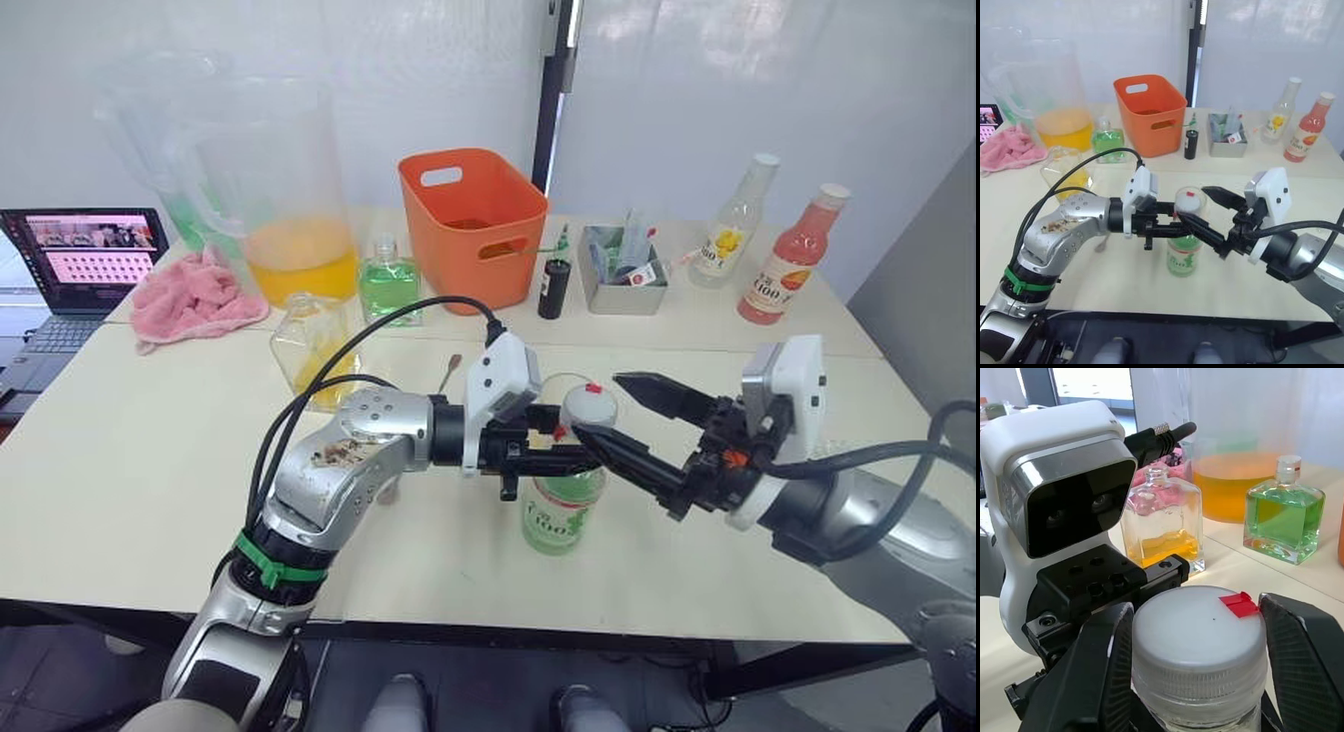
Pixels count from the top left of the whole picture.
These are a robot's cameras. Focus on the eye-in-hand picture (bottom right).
**Which is further into the scene, the green square bottle seen at column 1285, row 518 or the cap seen at column 1198, row 632? Reply in plain English.**
For the green square bottle seen at column 1285, row 518 versus the cap seen at column 1198, row 632, the deeper object is the green square bottle.

**For a two-finger grasp, how wide is the green square bottle seen at column 1285, row 518? Reply in plain English.**
The real-world width of the green square bottle seen at column 1285, row 518 is close to 9.6 centimetres.

